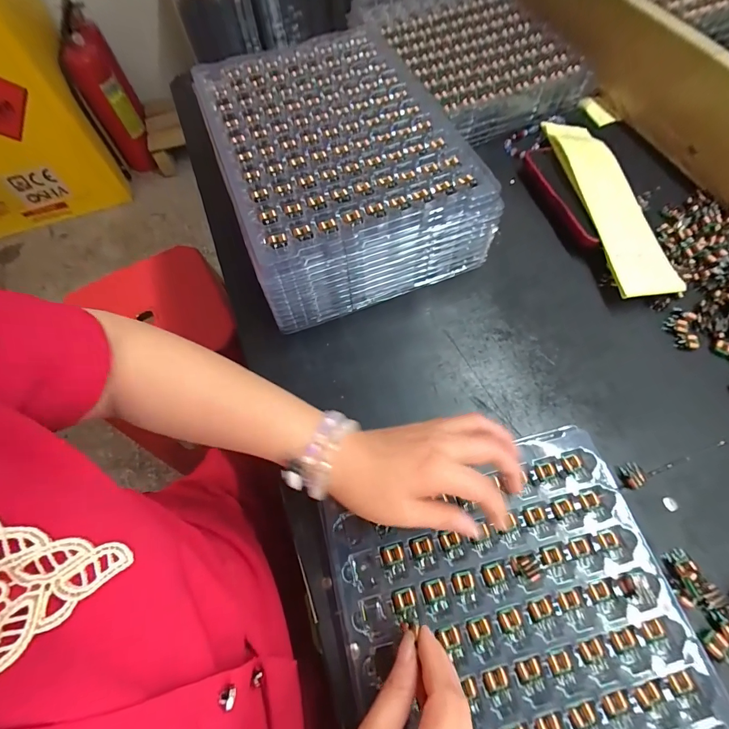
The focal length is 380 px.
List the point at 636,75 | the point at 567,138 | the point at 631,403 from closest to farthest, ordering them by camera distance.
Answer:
the point at 631,403 < the point at 567,138 < the point at 636,75

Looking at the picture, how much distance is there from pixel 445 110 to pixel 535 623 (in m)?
0.56

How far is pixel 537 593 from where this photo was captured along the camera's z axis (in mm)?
282

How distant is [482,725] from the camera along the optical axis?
0.25 meters

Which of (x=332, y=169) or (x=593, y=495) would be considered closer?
(x=593, y=495)

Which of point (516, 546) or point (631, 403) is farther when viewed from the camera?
point (631, 403)

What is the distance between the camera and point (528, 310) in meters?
0.41

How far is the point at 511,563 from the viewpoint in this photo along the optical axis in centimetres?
29.3

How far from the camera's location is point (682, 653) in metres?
0.26

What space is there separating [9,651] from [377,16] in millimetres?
842

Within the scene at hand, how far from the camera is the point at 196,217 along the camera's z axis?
1.43m

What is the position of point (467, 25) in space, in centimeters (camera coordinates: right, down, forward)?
(15.6, -51.2, 57.3)

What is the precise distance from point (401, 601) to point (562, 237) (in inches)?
16.40

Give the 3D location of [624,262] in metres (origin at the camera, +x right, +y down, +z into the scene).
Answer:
(0.272, -0.107, 0.397)

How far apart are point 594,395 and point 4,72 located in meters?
1.87

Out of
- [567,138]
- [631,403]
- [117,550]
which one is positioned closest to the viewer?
[117,550]

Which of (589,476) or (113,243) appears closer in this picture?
(589,476)

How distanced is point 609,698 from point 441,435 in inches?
8.31

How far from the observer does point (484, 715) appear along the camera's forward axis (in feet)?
0.83

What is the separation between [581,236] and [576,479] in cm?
27.3

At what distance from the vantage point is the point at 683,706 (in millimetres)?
252

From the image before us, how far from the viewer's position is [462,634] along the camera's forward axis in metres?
0.28

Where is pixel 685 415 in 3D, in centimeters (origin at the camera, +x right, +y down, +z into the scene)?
(29.8, 4.8, 35.2)
